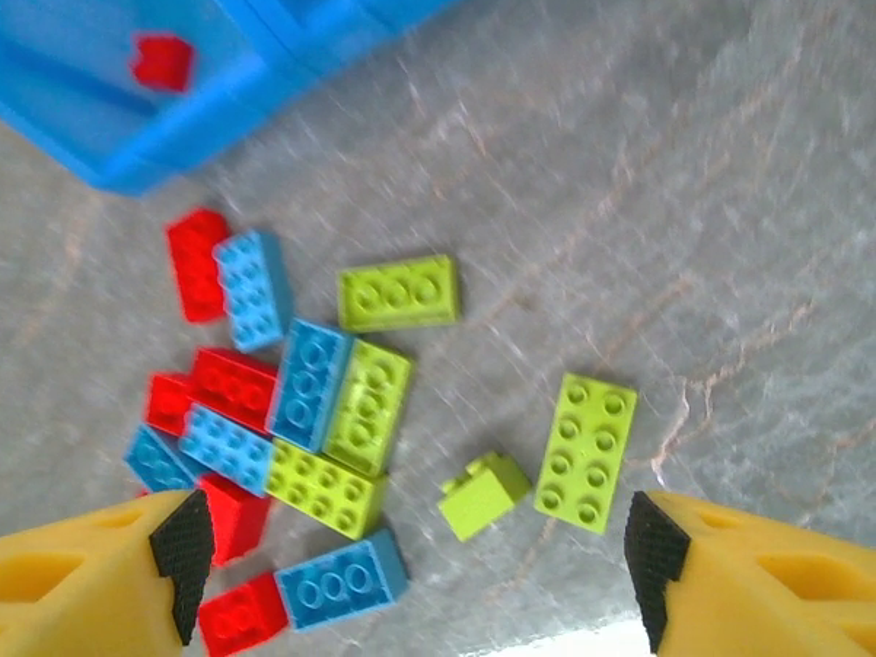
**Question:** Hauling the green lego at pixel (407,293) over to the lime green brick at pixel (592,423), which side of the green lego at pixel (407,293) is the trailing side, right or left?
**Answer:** left

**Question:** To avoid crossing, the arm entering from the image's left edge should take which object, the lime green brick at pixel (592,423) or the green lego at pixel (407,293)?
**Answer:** the green lego

